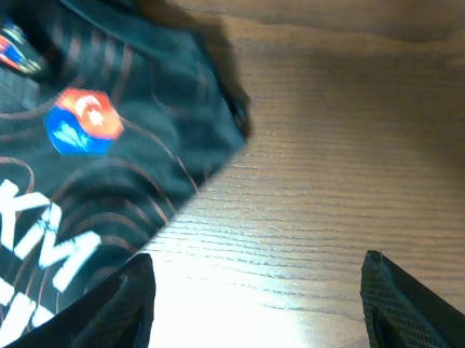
Distance from the end of the fingers to the black jersey @ (54, 180), please. In m, please. about 0.181 meters
